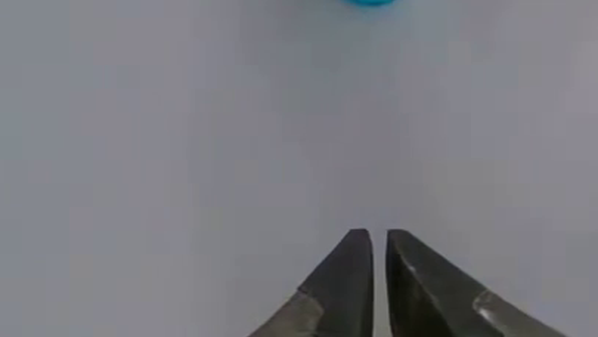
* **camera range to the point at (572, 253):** 32.5 cm
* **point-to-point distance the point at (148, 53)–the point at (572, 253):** 32.5 cm
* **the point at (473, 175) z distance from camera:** 33.1 cm
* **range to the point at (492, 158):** 33.5 cm
